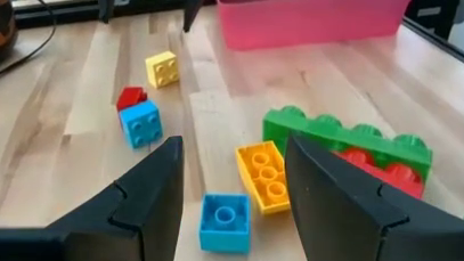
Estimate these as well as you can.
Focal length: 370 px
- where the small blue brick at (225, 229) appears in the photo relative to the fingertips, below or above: below
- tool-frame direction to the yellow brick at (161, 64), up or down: down
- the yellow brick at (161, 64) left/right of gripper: left
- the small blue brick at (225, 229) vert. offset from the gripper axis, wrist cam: down: 11.0 cm
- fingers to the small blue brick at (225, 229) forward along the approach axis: 9.1 cm
